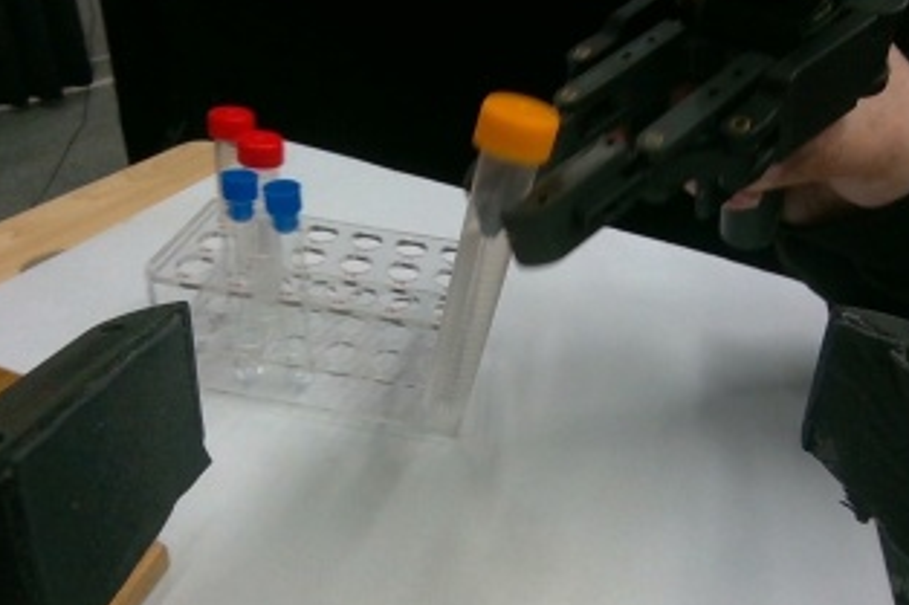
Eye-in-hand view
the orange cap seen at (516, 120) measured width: 2.0 cm.
